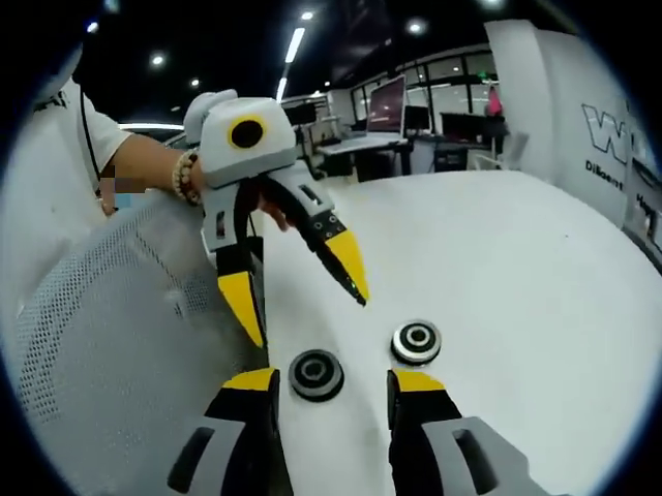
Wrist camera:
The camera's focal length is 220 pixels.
1. What depth would a depth sensor at the camera report for the spot at (x=375, y=307), in centimeters?
22.1
2. Range to the spot at (x=380, y=348), in centimeters?
18.0
3. What is the direct line distance between the spot at (x=375, y=307) and the spot at (x=308, y=100), in centimeters?
518.2
4. How far does the spot at (x=304, y=140) lie from the point of view of this shot, in centimeters?
323.7
5. Quick one: depth of the spot at (x=415, y=376), in centimeters?
8.9
6. How far is the spot at (x=355, y=340) from where the picture was taken, in centimeters?
19.2
7. What's the distance between the spot at (x=281, y=372) and the spot at (x=380, y=348), in centimeters?
9.0
8. need distance the spot at (x=304, y=140) to the spot at (x=415, y=376)
[centimeters]
380.9
